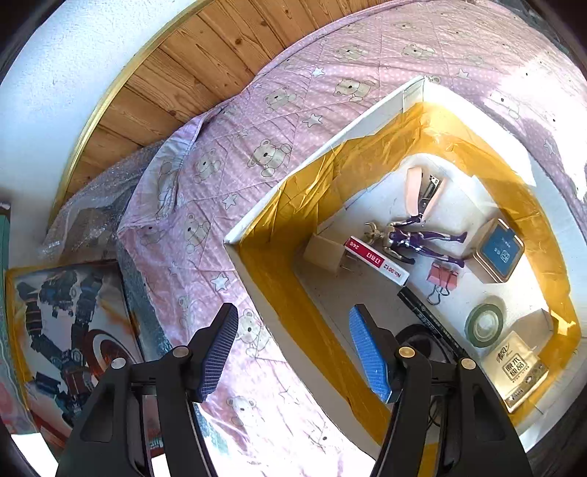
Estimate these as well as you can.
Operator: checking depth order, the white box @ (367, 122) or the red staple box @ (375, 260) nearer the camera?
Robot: The nearer one is the white box.
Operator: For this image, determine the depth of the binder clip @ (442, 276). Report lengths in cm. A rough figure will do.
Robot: 19 centimetres, roughly.
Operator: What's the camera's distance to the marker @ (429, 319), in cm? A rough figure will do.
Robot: Close to 19 centimetres.
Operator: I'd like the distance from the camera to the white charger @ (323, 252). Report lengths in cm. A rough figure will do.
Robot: The white charger @ (323, 252) sits about 24 centimetres away.
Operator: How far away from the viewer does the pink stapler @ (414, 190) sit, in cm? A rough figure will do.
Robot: The camera is 21 centimetres from the pink stapler @ (414, 190).
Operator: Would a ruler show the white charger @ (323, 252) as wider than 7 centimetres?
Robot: No
